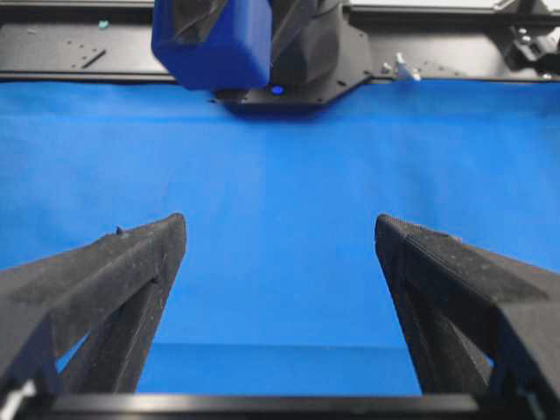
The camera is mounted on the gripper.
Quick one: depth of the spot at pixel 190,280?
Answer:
approx. 45.0 centimeters
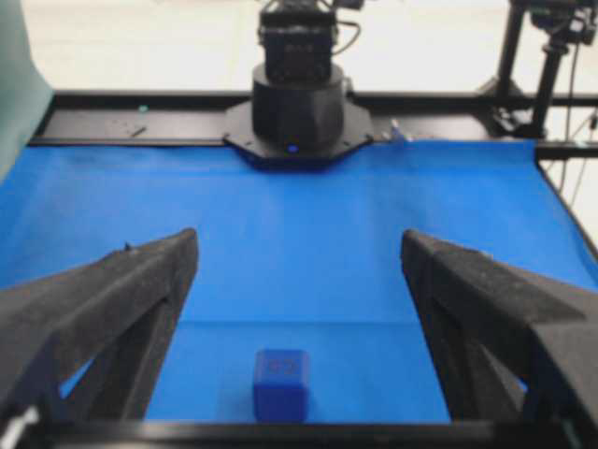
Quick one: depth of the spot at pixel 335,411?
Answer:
approx. 44.8 centimeters
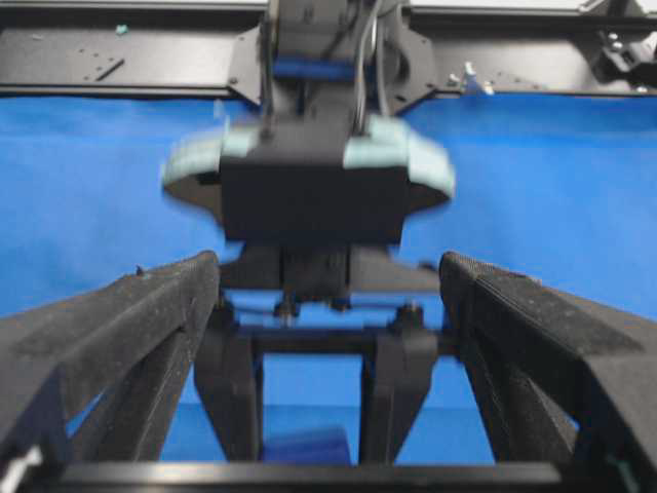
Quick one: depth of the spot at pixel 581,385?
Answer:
approx. 8.9 centimeters
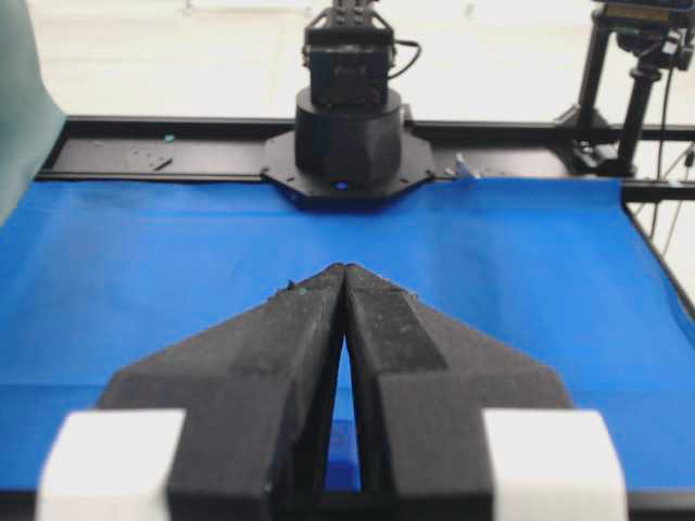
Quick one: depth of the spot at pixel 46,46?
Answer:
approx. 300.7 centimeters
